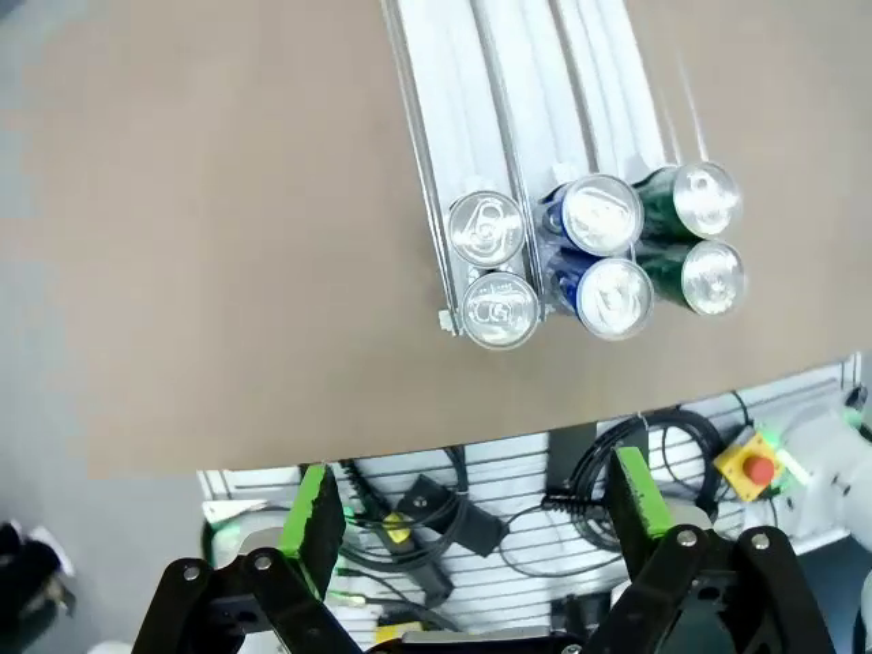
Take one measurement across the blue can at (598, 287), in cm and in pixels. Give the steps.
Real size ≈ 4.8 cm
Opposite edges: (591, 333), (604, 257)
Size in the image = √((604 − 591)² + (333 − 257)²) = 77 px
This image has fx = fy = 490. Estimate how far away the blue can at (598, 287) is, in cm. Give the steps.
Distance = focal length × real size ÷ size in the image = 490 × 4.8 ÷ 77 = 30.5 cm
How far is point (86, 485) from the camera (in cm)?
164.2
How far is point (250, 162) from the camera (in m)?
0.44
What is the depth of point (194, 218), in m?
0.45
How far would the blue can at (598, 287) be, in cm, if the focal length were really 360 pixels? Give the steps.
Distance = focal length × real size ÷ size in the image = 360 × 4.8 ÷ 77 = 22.4 cm
